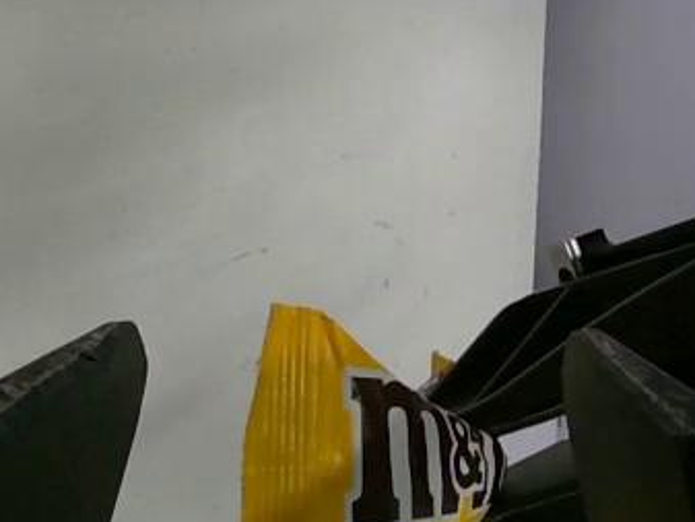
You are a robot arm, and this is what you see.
When point [267, 492] and point [396, 279] are compared by camera distance, the farther is point [396, 279].
The segment joining the packet at [335, 516] and point [199, 29] has a length of 248 mm.
Looking through the camera, the packet at [335, 516] is about 117 mm away.
Point [316, 294] appears at a camera distance of 417 mm.
The extra depth of point [188, 256] over point [46, 333] is 52 mm.
In this image, the depth of point [559, 320] is roughly 206 mm.
